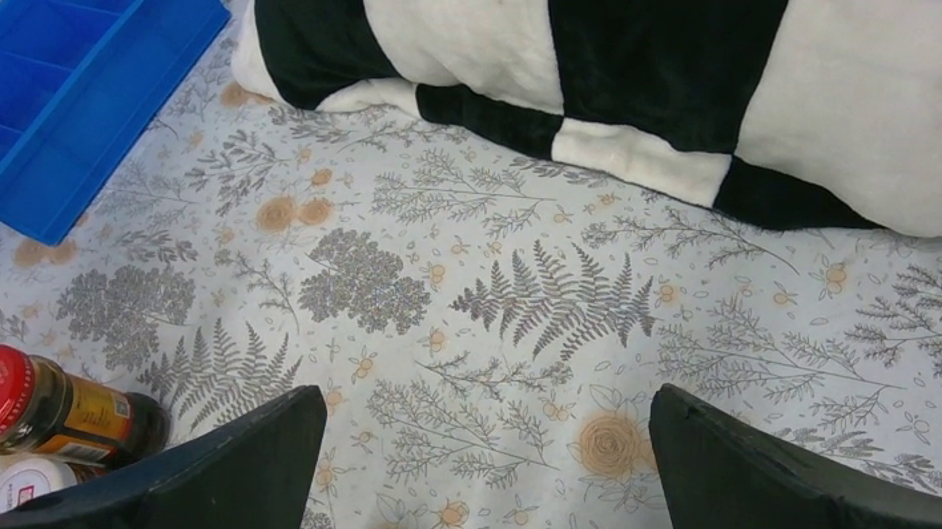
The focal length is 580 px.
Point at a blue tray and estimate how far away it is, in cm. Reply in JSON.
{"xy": [44, 72], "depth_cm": 66.7}
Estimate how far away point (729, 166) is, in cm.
43.6
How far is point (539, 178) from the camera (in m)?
0.492
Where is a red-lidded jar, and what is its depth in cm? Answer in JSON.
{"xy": [13, 406], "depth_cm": 34.7}
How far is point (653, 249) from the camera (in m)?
0.445
